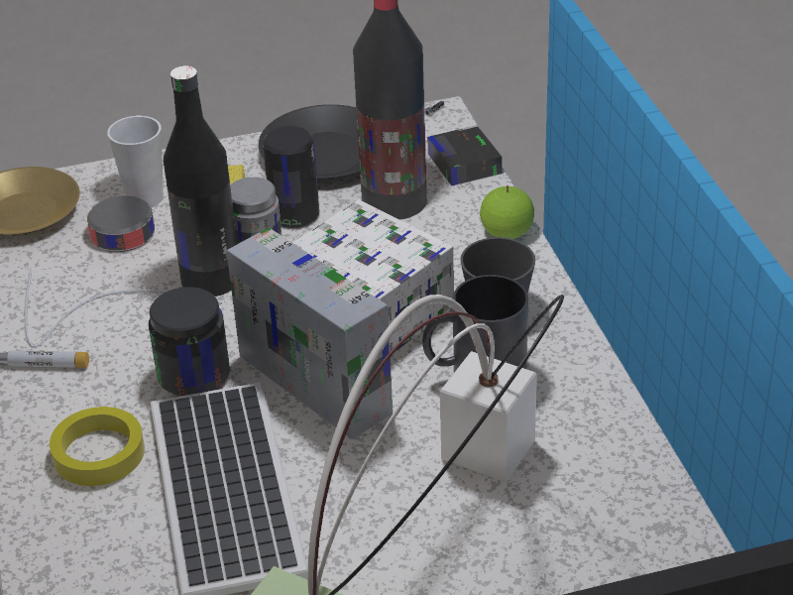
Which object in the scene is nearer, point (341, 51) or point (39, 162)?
point (39, 162)

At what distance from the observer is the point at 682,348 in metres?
2.097

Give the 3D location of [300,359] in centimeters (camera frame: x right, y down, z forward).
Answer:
(-10.8, 7.0, 182.3)

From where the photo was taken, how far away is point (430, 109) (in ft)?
7.661

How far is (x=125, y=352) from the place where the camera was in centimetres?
195.1

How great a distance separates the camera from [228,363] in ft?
6.230

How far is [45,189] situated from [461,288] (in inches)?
26.66

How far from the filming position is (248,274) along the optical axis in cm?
182.5

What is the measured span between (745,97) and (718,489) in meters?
1.963

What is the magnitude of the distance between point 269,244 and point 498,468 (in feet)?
1.199

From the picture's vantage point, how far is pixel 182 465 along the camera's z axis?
69.74 inches

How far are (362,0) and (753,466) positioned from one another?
8.530 feet

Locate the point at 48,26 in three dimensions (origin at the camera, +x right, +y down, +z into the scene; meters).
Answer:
(-0.911, -0.708, 4.240)

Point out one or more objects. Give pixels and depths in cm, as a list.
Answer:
- marker (45, 359): 192.2 cm
- bottle (198, 191): 193.0 cm

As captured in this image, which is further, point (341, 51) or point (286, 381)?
point (341, 51)

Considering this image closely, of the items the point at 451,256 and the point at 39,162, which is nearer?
the point at 451,256

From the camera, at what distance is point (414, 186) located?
2.124m

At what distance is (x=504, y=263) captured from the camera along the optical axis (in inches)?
78.30
